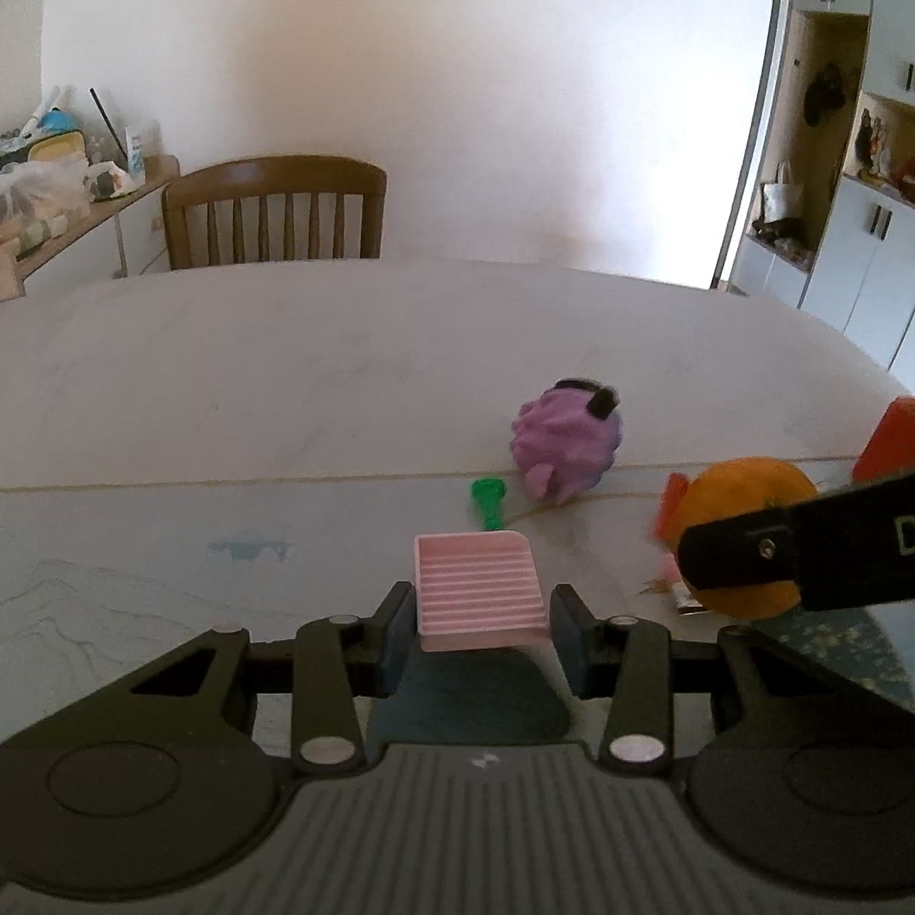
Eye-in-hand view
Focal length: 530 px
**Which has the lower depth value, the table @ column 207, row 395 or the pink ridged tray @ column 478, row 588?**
It looks like the pink ridged tray is nearer.

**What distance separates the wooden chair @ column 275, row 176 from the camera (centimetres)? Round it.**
83 centimetres.

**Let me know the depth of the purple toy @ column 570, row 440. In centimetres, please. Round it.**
The purple toy @ column 570, row 440 sits about 22 centimetres away.

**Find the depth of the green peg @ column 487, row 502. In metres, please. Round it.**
About 0.23 metres from the camera.

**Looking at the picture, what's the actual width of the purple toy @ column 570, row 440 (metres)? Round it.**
0.05 metres, roughly.

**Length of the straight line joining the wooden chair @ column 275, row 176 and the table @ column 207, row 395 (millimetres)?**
It comes to 777 millimetres.

